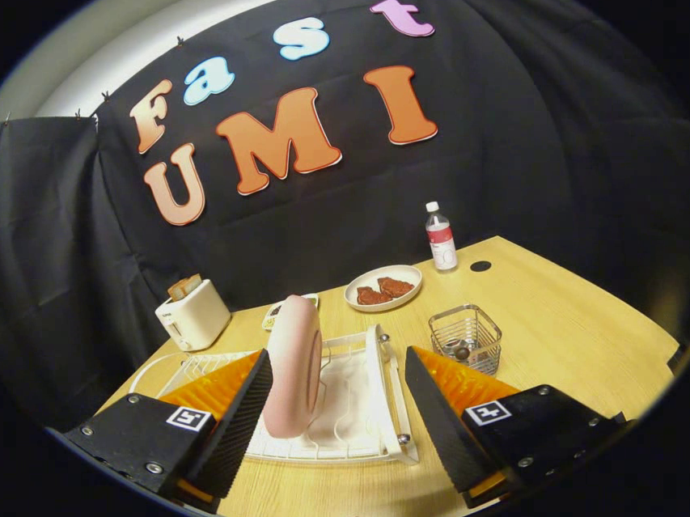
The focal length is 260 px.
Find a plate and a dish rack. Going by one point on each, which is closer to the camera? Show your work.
Plate: pixel (404, 273), depth ≈ 67.8 cm
Dish rack: pixel (357, 433), depth ≈ 23.3 cm
Compare the depths: 23.3 < 67.8
Closer: dish rack
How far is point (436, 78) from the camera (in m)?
0.624
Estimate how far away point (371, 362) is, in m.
0.239
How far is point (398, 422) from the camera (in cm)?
23.2
